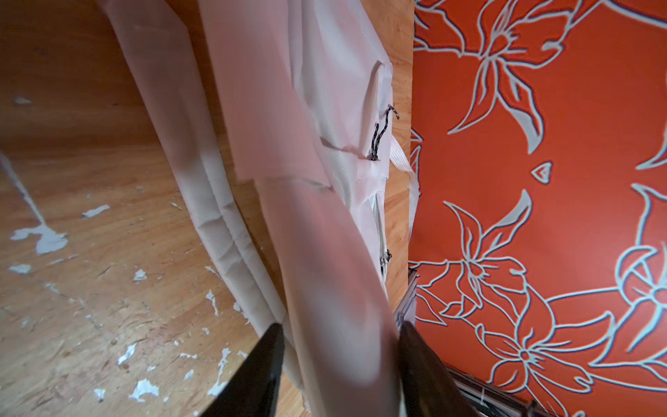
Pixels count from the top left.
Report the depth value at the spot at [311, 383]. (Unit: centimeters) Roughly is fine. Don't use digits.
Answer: eight centimetres
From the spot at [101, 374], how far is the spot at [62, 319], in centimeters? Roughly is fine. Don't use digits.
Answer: four centimetres
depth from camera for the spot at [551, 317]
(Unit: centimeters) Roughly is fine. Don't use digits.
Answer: fifty-four centimetres
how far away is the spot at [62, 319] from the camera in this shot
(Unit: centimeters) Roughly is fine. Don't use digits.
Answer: twelve centimetres
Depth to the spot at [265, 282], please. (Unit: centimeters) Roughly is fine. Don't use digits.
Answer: twenty-three centimetres
